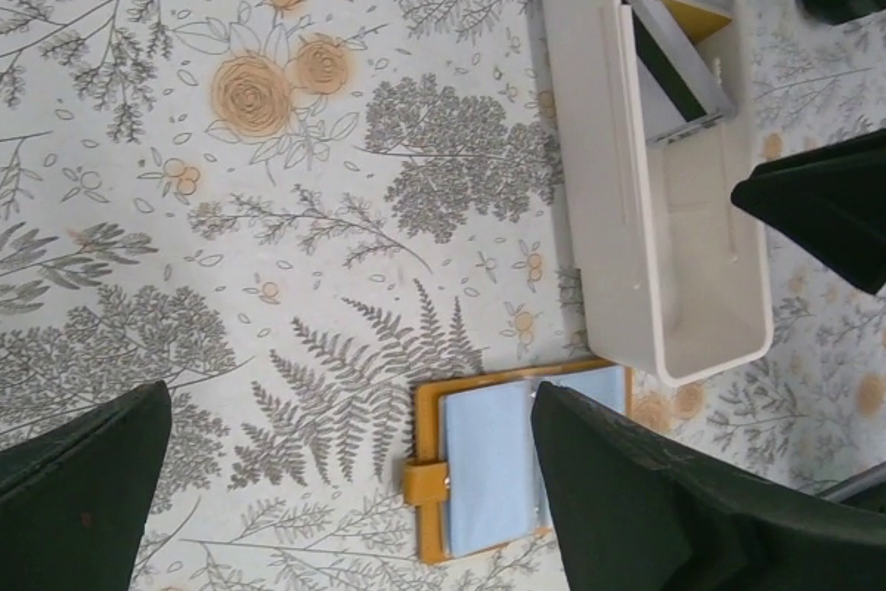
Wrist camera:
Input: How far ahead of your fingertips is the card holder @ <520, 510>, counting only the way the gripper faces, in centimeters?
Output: approximately 7.3 centimeters
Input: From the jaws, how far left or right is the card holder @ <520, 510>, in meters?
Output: right: 0.093 meters
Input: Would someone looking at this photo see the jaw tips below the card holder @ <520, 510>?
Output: no
